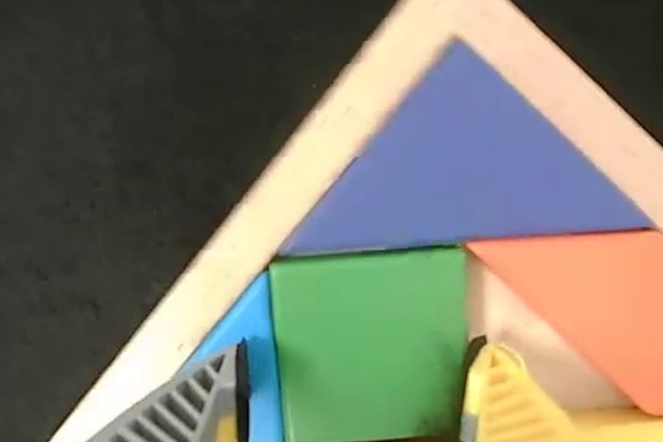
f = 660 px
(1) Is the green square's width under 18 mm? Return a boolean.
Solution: False
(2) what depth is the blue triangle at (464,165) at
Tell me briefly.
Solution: Somewhere near 124 mm.
